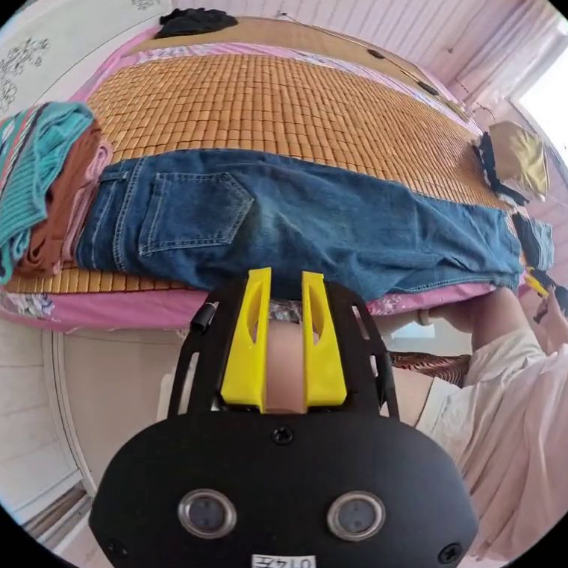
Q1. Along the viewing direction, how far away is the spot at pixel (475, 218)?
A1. 23.2 inches

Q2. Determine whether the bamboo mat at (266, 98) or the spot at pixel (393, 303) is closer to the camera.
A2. The spot at pixel (393, 303)

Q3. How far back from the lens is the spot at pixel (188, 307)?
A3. 15.2 inches

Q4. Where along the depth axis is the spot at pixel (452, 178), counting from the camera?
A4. 25.4 inches

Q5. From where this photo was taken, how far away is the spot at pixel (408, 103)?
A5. 30.2 inches

